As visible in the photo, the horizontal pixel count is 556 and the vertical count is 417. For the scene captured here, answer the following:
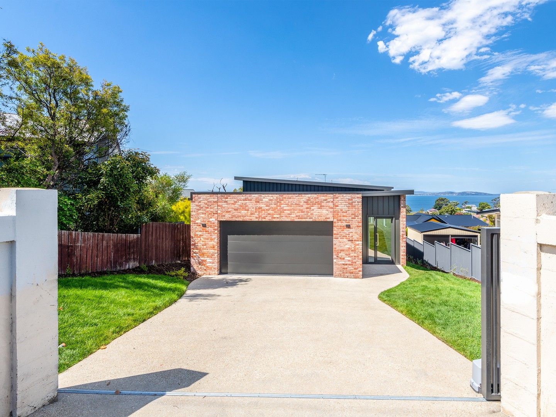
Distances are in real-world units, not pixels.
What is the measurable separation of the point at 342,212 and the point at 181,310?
20.9 ft

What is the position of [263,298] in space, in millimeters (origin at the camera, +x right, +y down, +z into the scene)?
(-407, 2469, 8227)

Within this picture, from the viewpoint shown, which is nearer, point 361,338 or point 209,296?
point 361,338

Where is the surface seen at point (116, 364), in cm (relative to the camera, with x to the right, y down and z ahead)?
(-234, 226, 436)

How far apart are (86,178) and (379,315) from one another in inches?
429

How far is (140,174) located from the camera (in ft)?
38.0

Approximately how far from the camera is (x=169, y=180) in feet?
77.6

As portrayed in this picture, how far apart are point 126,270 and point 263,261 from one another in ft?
15.9

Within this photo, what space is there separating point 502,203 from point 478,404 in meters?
2.18

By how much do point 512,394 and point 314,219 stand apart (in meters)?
8.28

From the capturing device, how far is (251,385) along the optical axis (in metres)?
3.72

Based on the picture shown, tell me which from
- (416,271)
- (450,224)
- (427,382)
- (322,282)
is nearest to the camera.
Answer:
(427,382)

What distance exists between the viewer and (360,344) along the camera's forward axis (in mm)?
5121

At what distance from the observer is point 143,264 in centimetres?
1124

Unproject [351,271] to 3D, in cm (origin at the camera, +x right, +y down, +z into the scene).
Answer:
(267, 229, 1098)

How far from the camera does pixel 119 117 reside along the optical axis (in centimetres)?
1291

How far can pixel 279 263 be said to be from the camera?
11445mm

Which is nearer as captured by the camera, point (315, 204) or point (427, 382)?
point (427, 382)

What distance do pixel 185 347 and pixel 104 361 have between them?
45.5 inches

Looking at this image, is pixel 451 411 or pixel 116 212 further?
pixel 116 212

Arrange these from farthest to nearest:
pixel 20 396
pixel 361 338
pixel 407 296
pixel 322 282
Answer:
pixel 322 282, pixel 407 296, pixel 361 338, pixel 20 396

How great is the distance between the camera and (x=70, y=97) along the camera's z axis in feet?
38.2

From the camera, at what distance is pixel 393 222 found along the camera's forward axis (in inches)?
543
